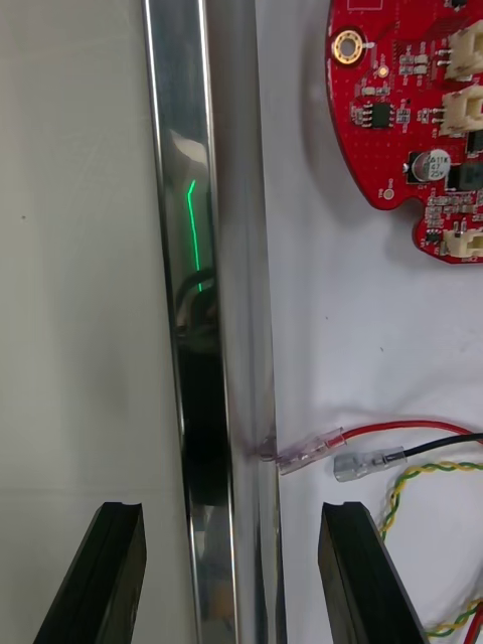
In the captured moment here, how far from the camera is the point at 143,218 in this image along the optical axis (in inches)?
4.20

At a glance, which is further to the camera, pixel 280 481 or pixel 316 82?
pixel 280 481

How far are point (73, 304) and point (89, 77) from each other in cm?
5.9

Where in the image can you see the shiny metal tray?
(215, 302)

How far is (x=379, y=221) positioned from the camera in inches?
4.01

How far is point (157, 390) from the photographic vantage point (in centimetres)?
12.2

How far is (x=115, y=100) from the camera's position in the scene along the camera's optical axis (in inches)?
3.88

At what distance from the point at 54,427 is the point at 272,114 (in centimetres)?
11.2

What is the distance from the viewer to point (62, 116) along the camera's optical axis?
10.1cm

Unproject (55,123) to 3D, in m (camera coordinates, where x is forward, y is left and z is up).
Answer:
(0.101, 0.046, 0.051)

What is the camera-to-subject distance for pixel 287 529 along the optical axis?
0.428 feet

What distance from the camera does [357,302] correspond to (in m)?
0.108

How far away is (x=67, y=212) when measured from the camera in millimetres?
107

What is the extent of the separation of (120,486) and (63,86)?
0.119 m

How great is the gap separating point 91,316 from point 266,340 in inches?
2.02

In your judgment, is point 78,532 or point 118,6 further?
point 78,532

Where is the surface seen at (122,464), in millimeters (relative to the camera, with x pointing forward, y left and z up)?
(130, 36, -47)
